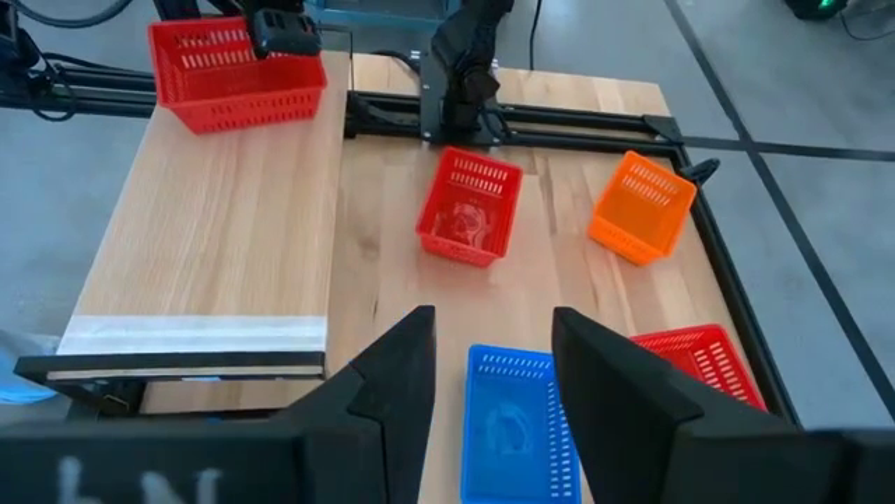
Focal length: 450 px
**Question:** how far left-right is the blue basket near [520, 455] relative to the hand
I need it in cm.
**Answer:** 7.0 centimetres to the right.

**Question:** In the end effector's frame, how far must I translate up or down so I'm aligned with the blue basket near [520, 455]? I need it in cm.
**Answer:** 32.4 centimetres down.

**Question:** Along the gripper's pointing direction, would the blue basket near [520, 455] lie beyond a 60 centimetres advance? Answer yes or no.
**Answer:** No.

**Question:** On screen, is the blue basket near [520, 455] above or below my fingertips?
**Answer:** Below.

